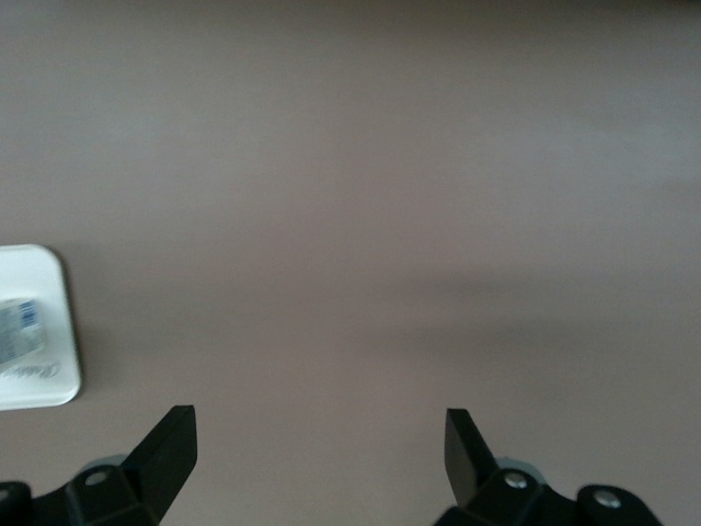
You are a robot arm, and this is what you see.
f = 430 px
| estimated 3D distance, the spot at x=605, y=193 to the spot at x=241, y=238 (mm) | 497 |
| the spot at x=164, y=132 distance to camera (mm) | 535 |
| depth to the spot at x=605, y=193 (mm) | 576 |
| depth reading for the spot at x=388, y=426 (mm) | 615 |
